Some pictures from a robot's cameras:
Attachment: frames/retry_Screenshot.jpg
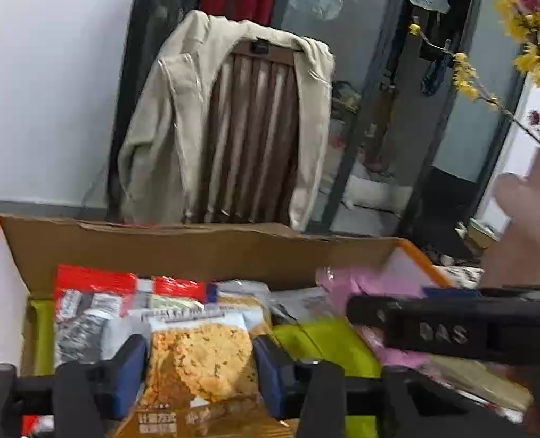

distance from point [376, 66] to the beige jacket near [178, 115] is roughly 1.25 metres
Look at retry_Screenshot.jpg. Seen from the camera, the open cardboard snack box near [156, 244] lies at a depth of 0.25 metres.
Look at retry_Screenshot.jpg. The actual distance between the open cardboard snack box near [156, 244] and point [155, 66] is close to 0.72 metres.
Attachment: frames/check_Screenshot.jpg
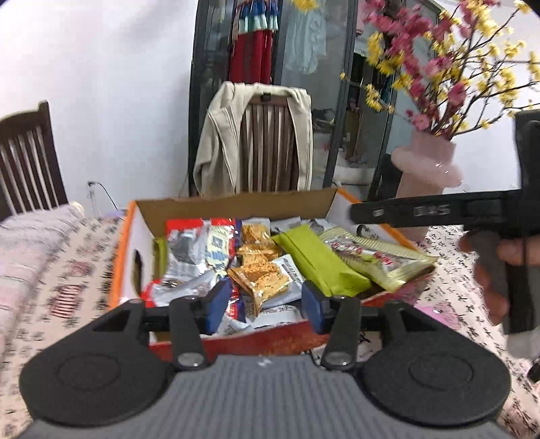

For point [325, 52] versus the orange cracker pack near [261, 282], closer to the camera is the orange cracker pack near [261, 282].
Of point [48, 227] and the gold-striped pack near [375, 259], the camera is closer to the gold-striped pack near [375, 259].
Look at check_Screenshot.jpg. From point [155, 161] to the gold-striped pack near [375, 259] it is 1.55 metres.
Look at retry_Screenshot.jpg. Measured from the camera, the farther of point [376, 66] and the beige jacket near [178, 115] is point [376, 66].
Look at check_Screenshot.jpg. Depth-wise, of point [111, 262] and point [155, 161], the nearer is point [111, 262].
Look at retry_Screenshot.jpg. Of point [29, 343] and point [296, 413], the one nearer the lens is point [296, 413].
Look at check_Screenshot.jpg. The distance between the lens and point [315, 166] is 2.09 metres.
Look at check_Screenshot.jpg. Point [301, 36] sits 1.68 metres from the camera.
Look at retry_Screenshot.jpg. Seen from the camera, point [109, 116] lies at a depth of 1.40 metres.
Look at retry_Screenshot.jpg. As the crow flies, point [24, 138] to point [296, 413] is 1.55 metres.
